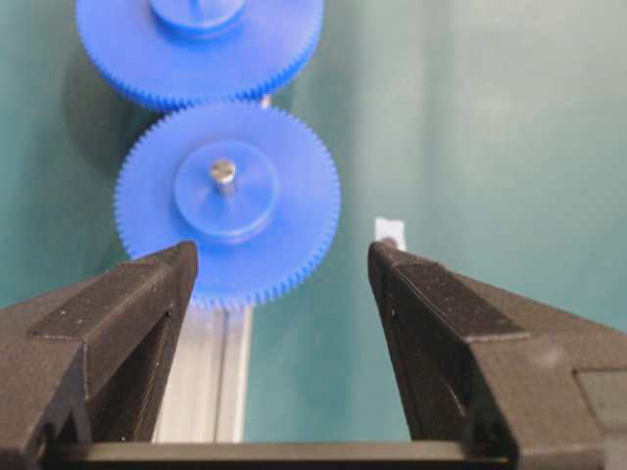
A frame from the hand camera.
What's the camera's distance to point (538, 425)? Use meters. Format: JSON
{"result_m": 0.081}
Estimate the distance between the camera and point (249, 272). Use meters. Format: JSON
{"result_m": 0.308}
Which is farther away in this picture, point (619, 300) or the small gear located at (227, 202)? Format: JSON
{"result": "point (619, 300)"}
Looking at this photo, what's the depth of point (87, 451)? Use meters. Format: JSON
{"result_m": 0.090}
how far between point (438, 325) and point (87, 451)
Use meters. Format: JSON
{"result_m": 0.061}
From where the camera is, is point (126, 164) the more distant one compared to point (438, 325)? Format: JSON
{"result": true}
